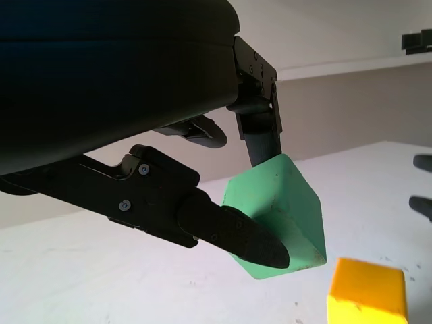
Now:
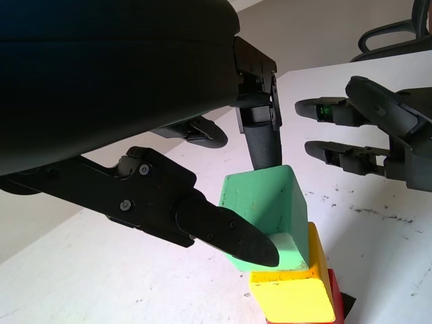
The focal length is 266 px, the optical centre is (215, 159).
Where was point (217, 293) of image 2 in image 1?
[268, 302]
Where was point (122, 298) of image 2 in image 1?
[177, 274]
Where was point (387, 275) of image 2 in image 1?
out of view
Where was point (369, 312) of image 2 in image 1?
out of view
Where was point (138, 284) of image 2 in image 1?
[194, 269]
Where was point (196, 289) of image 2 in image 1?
[249, 292]
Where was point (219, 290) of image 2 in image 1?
[271, 300]
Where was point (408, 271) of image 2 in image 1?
out of view
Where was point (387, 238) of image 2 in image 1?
out of view
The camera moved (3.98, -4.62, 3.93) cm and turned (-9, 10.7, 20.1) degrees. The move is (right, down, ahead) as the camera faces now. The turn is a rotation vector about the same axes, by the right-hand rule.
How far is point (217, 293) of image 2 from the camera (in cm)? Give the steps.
Match in image 1: (268, 302)
Lens distortion: small
Corrected for the turn = (268, 302) rotated by (9, -10.7, -20.1) degrees = (251, 233)
Parallax in y = 233 - 293 = -60 px
Pixels from centre = 233 - 159 = 74 px
Depth = (focal length * move down - pixels from centre * move ahead) / parallax = (266 * (-4.62) - 74 * 3.93) / (-60) = (-1228.92 - 290.82) / (-60) = -1519.74 / (-60) = 25.3 cm
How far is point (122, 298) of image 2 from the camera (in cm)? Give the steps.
Match in image 1: (177, 274)
Lens distortion: small
Corrected for the turn = (177, 274) rotated by (9, -10.7, -20.1) degrees = (163, 245)
Parallax in y = 245 - 298 = -53 px
Pixels from centre = 245 - 159 = 86 px
Depth = (focal length * move down - pixels from centre * move ahead) / parallax = (266 * (-4.62) - 86 * 3.93) / (-53) = (-1228.92 - 337.98) / (-53) = -1566.9 / (-53) = 29.6 cm
